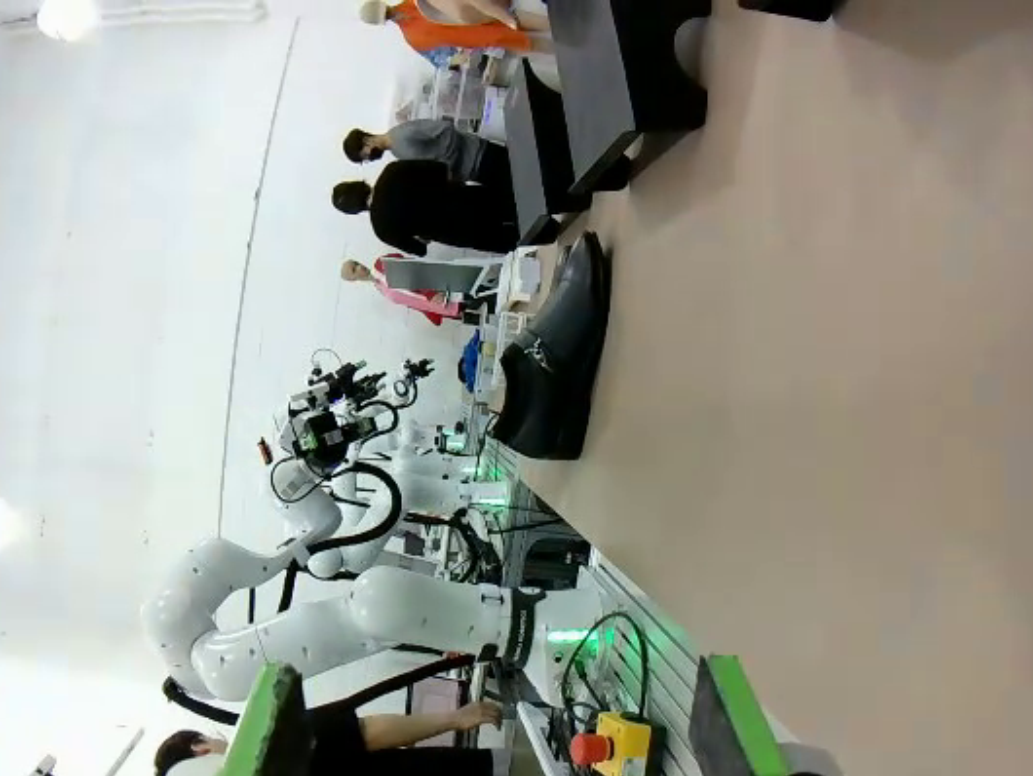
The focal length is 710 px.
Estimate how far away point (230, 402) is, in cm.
474.4
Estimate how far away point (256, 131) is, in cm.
435.9
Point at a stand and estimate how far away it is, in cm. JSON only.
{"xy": [620, 80], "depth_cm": 51.1}
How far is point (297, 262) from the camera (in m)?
4.70
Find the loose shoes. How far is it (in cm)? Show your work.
Pixel: (552, 359)
Edges: (532, 459), (573, 244)
Apparent span = √((573 - 532)² + (459 - 244)²) = 219 px
Physical span ≈ 26.1 cm
Distance from the camera = focal length · physical span / apparent span = 710 · 26.1 / 219 = 84.6 cm
